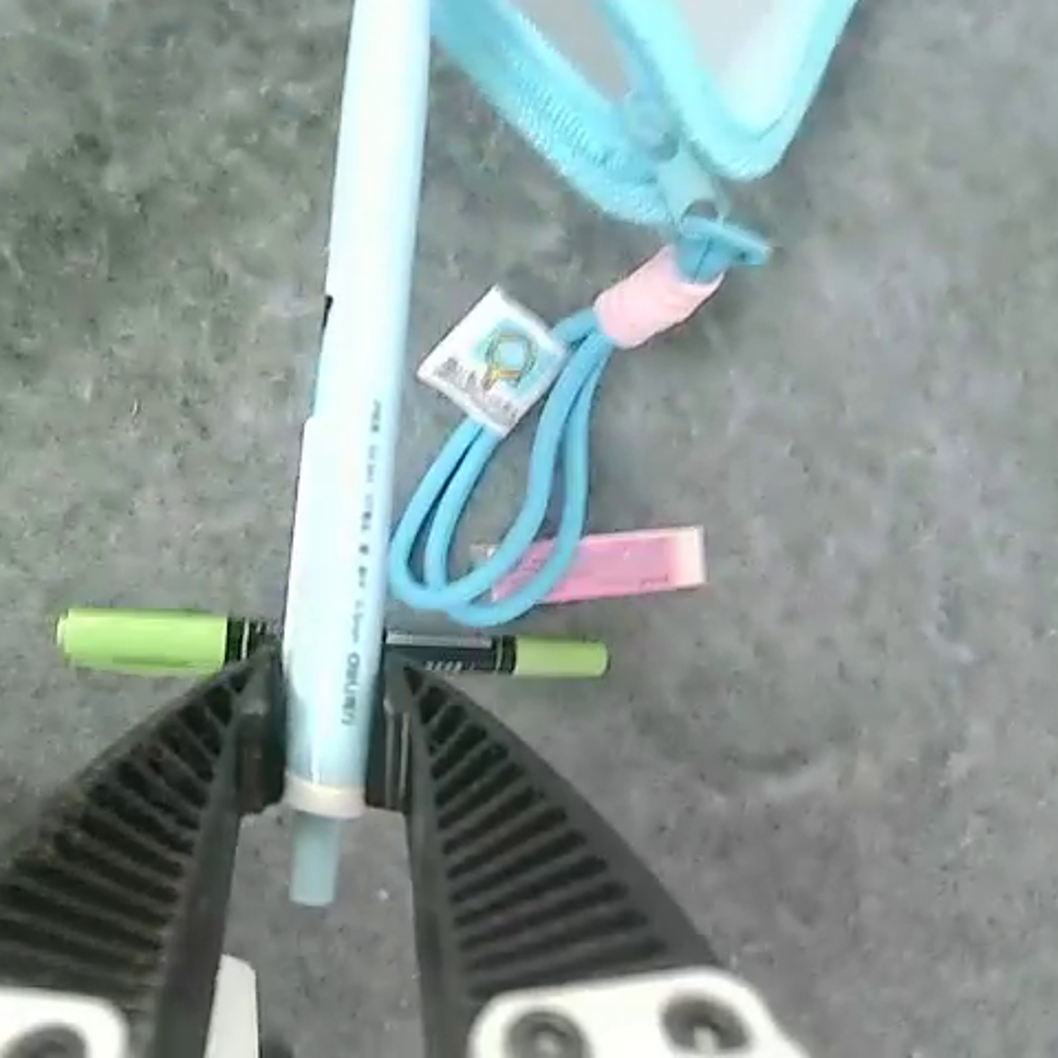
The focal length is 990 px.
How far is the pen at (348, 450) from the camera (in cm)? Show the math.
Real size ≈ 1.2 cm
Opposite edges: (304, 447), (394, 455)
Size in the image = √((394 − 304)² + (455 − 447)²) = 90 px
Distance from the camera = focal length × real size / size in the image = 990 × 1.2 / 90 = 13.2 cm
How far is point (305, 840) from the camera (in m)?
0.127
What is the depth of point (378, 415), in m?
0.130
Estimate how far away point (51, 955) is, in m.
0.081
